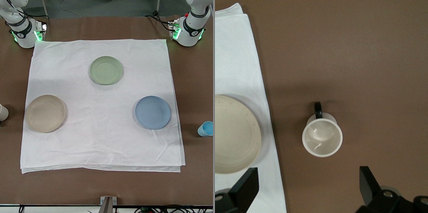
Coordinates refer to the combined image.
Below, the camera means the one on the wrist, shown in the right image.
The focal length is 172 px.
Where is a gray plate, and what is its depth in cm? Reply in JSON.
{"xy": [218, 133], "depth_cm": 48.8}
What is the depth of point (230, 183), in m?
0.523
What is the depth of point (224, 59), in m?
0.452
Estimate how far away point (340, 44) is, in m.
0.447
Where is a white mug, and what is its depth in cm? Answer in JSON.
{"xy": [322, 137], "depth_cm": 49.0}
